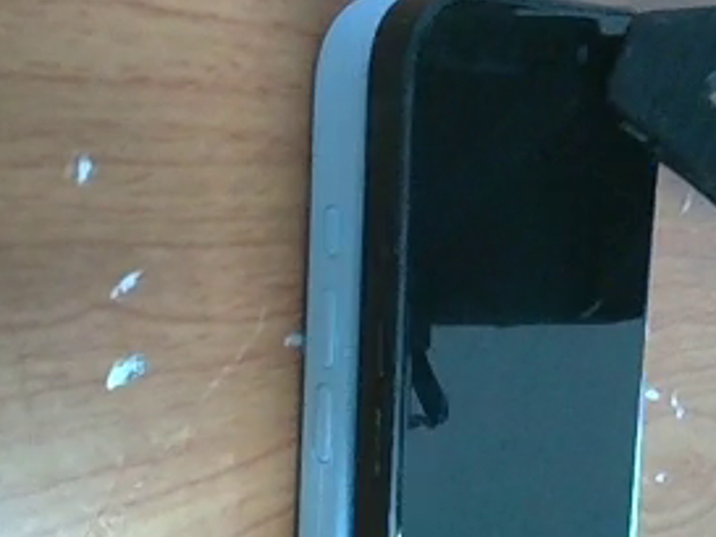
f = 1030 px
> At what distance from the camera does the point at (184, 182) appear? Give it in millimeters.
136 mm
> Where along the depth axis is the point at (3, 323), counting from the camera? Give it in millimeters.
118 mm
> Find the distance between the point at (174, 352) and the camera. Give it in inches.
5.4 in
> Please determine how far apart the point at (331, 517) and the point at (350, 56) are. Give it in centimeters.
6.6 cm
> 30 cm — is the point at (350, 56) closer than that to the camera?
yes
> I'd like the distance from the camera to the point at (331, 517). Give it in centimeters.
15.0 cm
